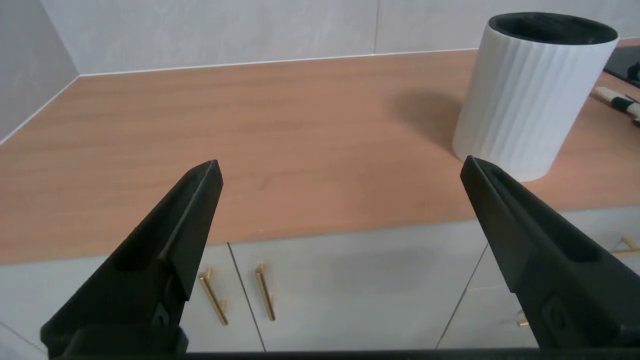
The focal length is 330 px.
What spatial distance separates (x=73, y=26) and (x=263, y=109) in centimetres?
52.1

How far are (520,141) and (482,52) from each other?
0.128 meters

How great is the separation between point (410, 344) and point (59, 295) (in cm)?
68.9

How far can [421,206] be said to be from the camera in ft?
1.427

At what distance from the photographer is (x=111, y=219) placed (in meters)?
0.430

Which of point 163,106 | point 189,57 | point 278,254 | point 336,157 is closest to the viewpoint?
point 278,254

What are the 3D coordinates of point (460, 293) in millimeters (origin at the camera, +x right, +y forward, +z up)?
(269, 611, -208)

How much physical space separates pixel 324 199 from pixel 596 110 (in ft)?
1.952

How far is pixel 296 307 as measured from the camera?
1.855ft

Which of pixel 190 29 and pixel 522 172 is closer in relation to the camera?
pixel 522 172

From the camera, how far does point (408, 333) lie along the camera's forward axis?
718 mm

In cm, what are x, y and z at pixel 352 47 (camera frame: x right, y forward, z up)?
(9.2, 87.0, 36.3)

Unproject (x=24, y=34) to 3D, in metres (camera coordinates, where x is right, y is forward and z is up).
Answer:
(-0.611, 0.674, 0.310)

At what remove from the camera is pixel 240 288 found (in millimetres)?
495

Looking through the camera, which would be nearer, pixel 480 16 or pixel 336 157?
pixel 336 157

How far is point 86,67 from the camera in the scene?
82.1 centimetres

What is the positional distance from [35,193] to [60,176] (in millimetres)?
41

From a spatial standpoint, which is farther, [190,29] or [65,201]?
[190,29]

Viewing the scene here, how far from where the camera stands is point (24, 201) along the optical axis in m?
0.461

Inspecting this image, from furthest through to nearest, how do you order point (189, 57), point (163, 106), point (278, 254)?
point (189, 57)
point (163, 106)
point (278, 254)

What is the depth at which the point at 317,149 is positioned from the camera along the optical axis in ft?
1.779

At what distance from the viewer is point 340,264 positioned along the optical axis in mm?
476

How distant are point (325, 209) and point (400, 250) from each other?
13.0 centimetres
